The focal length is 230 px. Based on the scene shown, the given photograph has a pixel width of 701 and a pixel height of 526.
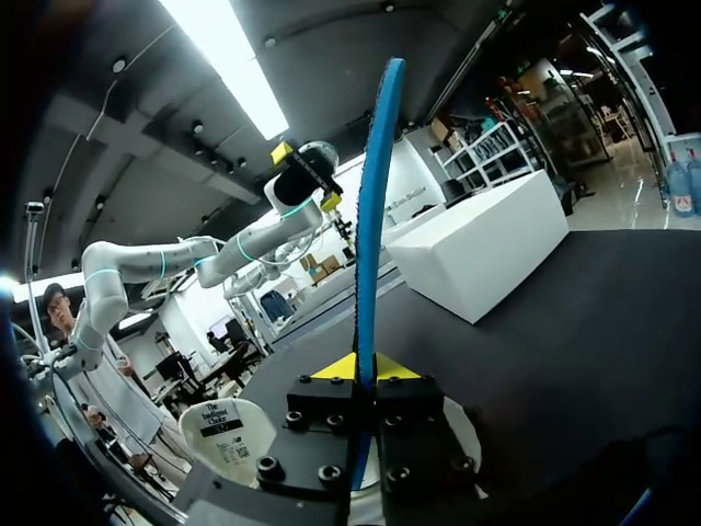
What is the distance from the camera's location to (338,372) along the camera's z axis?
94mm

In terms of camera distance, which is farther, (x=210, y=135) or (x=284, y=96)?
(x=284, y=96)

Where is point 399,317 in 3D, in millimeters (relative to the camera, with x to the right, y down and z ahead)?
(76, 112, 531)

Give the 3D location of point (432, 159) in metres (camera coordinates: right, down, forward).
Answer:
(1.442, -2.451, 4.559)

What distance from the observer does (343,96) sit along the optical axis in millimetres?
3269

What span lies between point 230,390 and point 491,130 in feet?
15.481

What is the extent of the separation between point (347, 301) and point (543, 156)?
3.103m

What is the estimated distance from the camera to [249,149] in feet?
10.481

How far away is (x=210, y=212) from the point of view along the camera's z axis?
164.07 inches

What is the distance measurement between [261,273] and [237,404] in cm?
174.3

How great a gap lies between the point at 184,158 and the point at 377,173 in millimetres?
3085

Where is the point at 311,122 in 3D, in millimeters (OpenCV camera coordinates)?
(-1034, -2749, 3567)

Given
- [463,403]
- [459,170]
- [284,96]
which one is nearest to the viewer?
[463,403]

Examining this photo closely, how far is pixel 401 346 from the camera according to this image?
0.398 meters

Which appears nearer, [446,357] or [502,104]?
[446,357]

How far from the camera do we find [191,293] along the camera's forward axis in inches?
178.54

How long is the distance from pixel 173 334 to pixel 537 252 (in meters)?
7.005

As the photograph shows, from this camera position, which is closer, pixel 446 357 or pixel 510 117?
pixel 446 357

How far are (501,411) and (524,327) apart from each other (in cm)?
12.6

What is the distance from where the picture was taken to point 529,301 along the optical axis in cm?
27.3

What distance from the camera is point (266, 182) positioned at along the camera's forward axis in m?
4.557

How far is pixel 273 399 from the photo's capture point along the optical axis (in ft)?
1.515

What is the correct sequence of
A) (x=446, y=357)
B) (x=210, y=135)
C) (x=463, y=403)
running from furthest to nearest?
(x=210, y=135)
(x=446, y=357)
(x=463, y=403)
